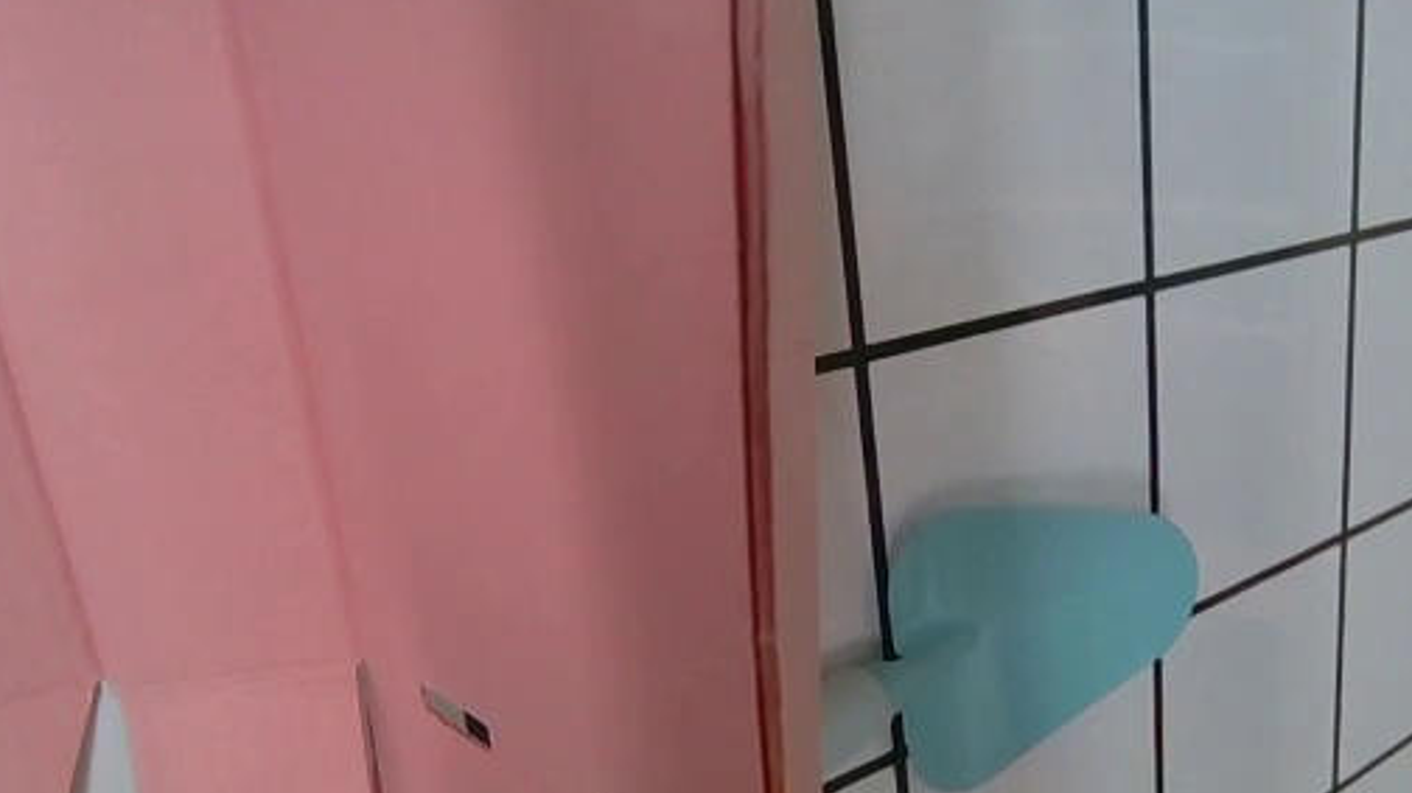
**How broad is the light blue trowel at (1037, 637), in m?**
~0.066m

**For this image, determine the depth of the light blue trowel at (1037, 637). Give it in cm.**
~27.1cm

